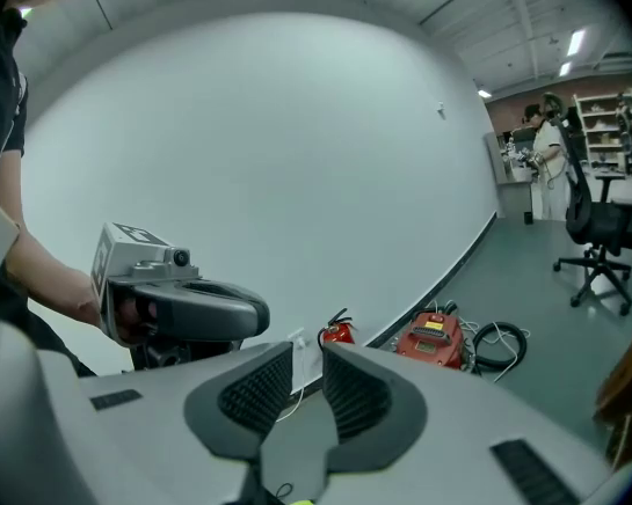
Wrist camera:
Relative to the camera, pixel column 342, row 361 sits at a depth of 8.6cm.
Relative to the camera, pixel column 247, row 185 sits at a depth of 64.2cm.
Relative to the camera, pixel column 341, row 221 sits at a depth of 80.8cm.
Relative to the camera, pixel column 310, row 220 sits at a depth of 75.1cm.
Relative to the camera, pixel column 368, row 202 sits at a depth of 85.3cm.
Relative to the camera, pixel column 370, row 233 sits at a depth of 87.6cm.
